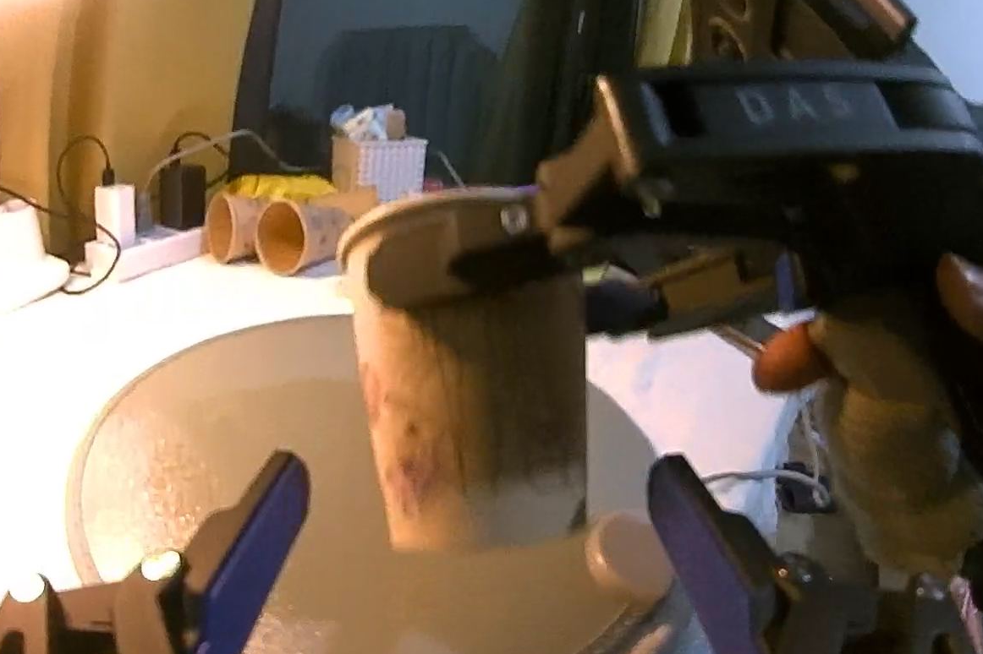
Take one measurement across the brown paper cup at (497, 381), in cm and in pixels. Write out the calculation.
Physical span ≈ 5.1 cm
Edges: (365, 394), (584, 374)
Span in pixels = sqrt((584 - 365)^2 + (394 - 374)^2) = 220 px
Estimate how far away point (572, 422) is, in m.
0.115
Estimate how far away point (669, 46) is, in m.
1.005
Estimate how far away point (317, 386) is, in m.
0.296
